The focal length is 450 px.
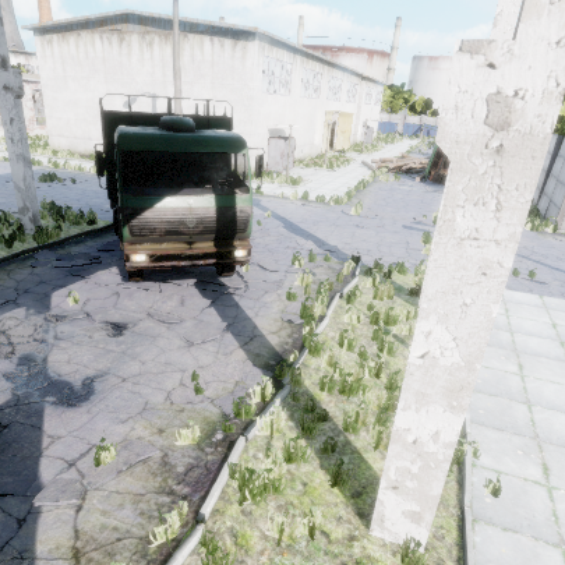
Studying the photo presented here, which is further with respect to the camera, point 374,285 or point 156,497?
point 374,285

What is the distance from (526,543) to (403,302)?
6263mm

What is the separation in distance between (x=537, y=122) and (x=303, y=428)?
484 centimetres

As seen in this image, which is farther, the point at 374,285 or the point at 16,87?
the point at 16,87

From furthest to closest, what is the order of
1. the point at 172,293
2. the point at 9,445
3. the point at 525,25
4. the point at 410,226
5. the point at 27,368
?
the point at 410,226 > the point at 172,293 > the point at 27,368 > the point at 9,445 > the point at 525,25

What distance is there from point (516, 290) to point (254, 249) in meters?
7.94

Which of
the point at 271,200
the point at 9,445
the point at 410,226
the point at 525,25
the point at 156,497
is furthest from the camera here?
the point at 271,200

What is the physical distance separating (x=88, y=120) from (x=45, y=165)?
552cm

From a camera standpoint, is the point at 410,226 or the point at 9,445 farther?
the point at 410,226

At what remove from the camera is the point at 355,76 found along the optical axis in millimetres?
52134

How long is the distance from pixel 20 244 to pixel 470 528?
552 inches

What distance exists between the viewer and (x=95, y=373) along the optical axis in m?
7.54

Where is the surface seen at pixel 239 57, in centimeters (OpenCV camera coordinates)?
(-260, -1305, 2716)

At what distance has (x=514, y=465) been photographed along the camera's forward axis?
246 inches

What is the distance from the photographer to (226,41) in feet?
88.9

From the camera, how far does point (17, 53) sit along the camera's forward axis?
7714 cm

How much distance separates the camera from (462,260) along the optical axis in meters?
3.72

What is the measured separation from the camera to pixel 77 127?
32422 millimetres

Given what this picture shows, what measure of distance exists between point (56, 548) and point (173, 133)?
8.15 metres

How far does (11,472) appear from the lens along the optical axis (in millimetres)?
5301

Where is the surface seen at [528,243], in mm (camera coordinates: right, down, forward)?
(9619, -1464, 18133)

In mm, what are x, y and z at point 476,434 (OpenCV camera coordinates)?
(2965, 2352, 6818)

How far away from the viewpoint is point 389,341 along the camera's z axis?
8.75m
